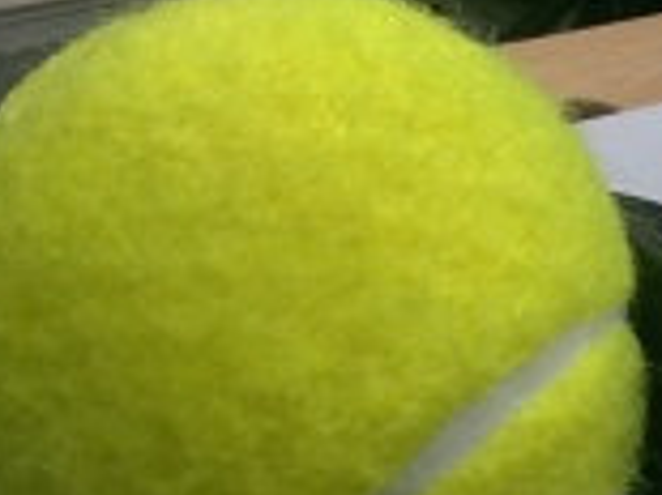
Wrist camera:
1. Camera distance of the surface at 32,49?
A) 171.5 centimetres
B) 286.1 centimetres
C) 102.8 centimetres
A) 171.5 centimetres
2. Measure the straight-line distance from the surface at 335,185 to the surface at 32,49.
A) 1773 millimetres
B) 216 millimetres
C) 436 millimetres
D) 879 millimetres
A) 1773 millimetres
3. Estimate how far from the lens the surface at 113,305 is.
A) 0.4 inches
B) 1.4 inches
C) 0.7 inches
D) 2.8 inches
D) 2.8 inches
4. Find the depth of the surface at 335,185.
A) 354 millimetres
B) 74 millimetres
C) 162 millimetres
B) 74 millimetres
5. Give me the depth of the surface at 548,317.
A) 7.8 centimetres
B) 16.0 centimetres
A) 7.8 centimetres
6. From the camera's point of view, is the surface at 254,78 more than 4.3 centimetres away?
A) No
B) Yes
B) Yes
